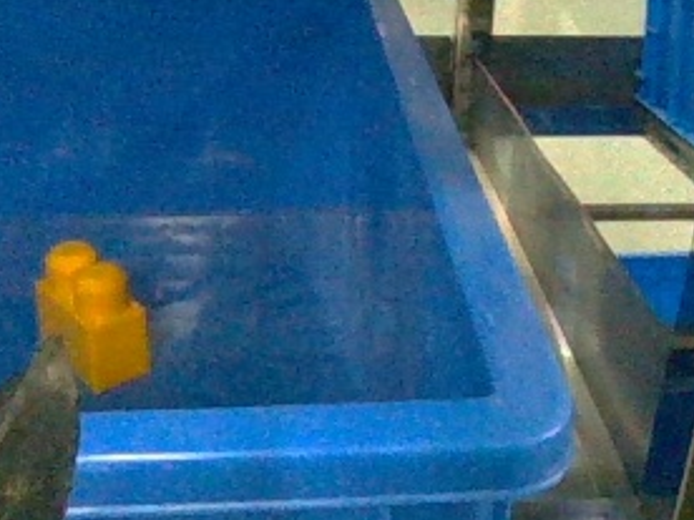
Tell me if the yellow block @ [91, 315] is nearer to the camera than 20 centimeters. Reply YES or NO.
NO
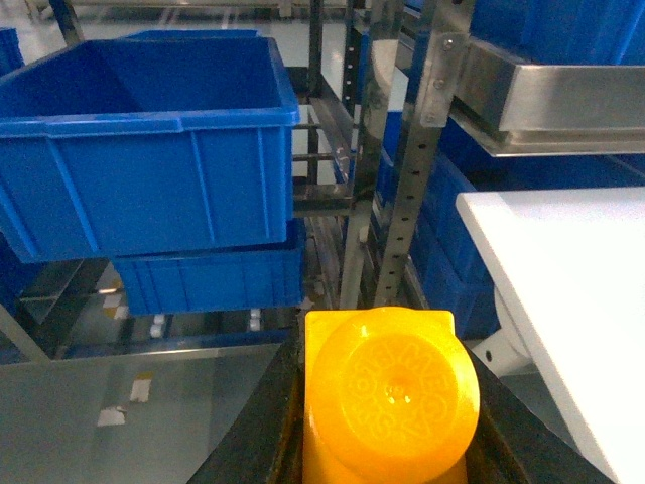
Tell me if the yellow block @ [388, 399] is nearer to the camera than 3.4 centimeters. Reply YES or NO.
NO
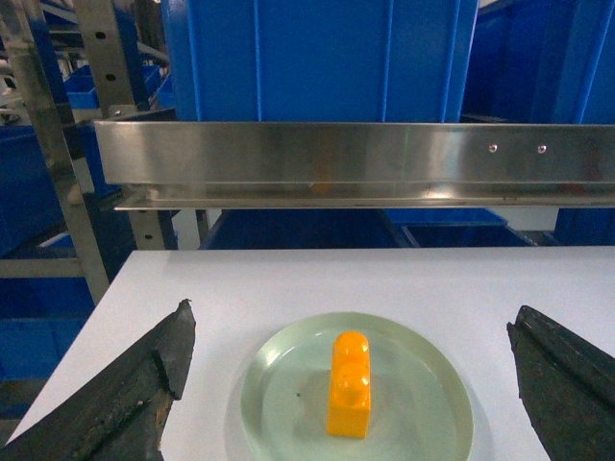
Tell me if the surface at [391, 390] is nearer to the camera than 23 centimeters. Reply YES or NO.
NO
